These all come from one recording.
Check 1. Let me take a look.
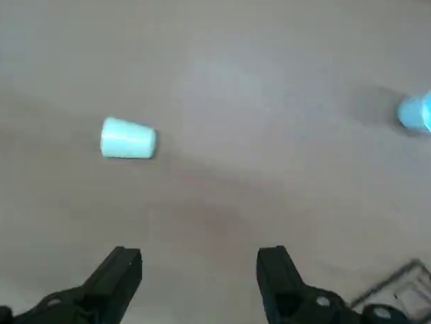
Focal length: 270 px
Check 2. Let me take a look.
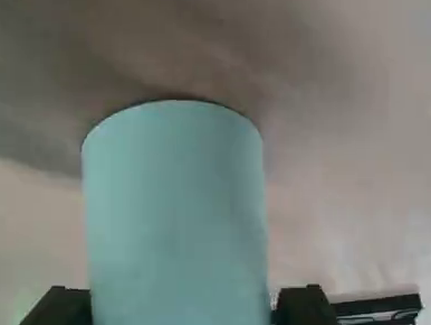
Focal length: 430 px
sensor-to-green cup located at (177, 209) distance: 12.6cm.
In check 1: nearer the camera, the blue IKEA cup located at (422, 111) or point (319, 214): The blue IKEA cup located at (422, 111).
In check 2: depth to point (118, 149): 13.9cm.
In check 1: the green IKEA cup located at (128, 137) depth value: 48.4cm.
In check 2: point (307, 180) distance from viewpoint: 21.2cm.
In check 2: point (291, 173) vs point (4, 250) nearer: Point (291, 173).
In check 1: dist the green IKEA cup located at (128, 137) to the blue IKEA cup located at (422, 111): 50.3cm.
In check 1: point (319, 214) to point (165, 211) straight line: 31.5cm.
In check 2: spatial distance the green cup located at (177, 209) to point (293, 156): 8.1cm.
